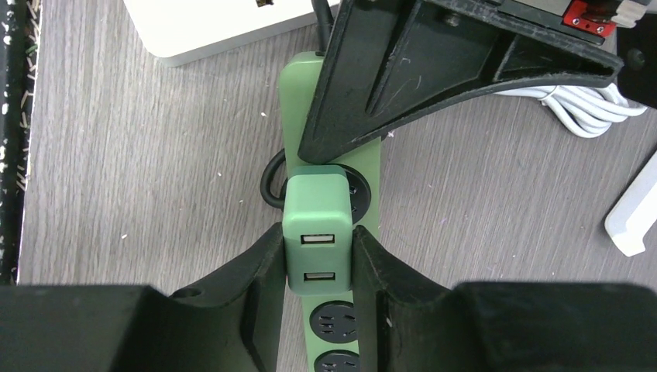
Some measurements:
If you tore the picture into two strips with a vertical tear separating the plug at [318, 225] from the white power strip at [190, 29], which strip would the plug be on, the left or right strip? Right
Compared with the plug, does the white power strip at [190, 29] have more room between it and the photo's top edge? No
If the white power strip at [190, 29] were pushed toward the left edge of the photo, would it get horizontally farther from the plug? Yes
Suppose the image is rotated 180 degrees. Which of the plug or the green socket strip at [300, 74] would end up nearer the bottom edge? The green socket strip
